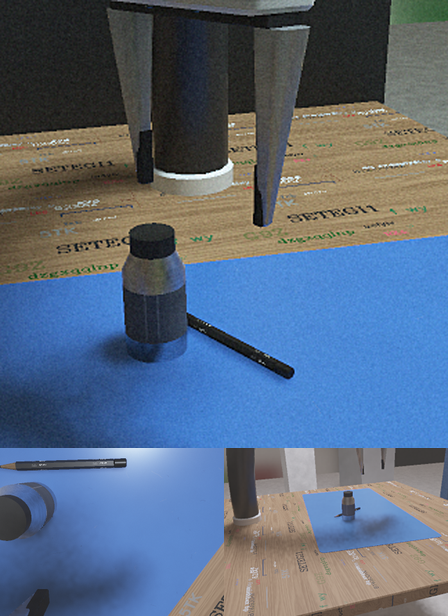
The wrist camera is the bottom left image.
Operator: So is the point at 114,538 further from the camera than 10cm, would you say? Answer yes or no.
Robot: yes
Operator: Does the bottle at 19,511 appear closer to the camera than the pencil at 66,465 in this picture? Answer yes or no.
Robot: yes
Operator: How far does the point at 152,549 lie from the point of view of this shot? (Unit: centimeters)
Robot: Maybe 25.5cm.
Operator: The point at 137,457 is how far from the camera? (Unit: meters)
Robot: Somewhere near 0.231m.
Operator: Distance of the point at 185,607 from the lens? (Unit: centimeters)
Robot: The point at 185,607 sits about 27.8cm away.
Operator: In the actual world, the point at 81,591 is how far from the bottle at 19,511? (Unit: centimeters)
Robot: Just about 14.4cm.
